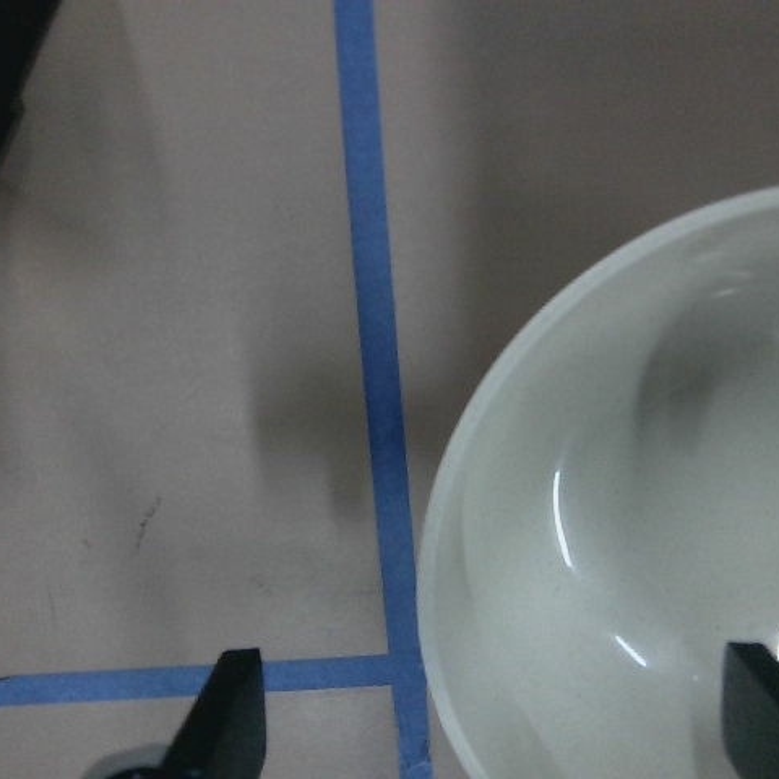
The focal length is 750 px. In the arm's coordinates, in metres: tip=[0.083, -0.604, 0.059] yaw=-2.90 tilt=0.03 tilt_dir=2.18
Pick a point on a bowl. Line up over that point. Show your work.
Bowl: at (693, 463)
Spot straight below the gripper: (472, 568)
Gap right in the image: about 0.060 m
Gap up in the image: about 0.031 m
Image right, in the arm's axes = (cos(yaw), sin(yaw)) = (cos(-2.90), sin(-2.90)) = (-0.971, -0.239)
Image up, in the arm's axes = (-sin(yaw), cos(yaw)) = (0.239, -0.971)
Move = gap right * image right + gap up * image up = 0.060 * (-0.971, -0.239) + 0.031 * (0.239, -0.971) = (-0.051, -0.044) m
New position = tip + move = (0.083, -0.604) + (-0.051, -0.044) = (0.032, -0.648) m
Distance to move = sqrt((-0.051)^2 + (-0.044)^2) = 0.067 m
Lined up before moving (within 0.02 m)? 0.067 >= 0.02, so no
